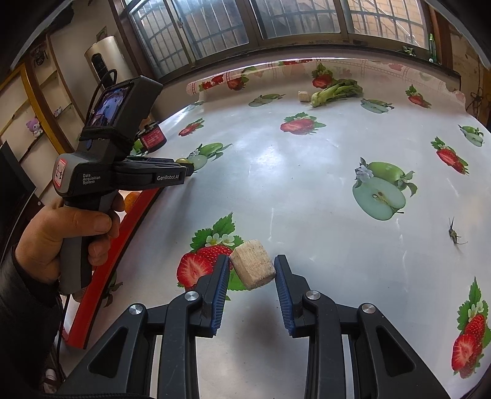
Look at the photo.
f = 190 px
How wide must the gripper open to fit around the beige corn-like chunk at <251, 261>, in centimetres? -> ~2.2 cm
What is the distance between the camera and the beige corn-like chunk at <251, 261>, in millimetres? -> ~109 mm
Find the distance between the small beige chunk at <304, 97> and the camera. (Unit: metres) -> ~0.340 m
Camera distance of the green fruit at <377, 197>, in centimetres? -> ~15.8 cm
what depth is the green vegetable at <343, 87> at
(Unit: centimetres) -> ~30.9 cm
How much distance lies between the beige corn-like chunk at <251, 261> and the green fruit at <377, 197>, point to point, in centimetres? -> ~14.2 cm
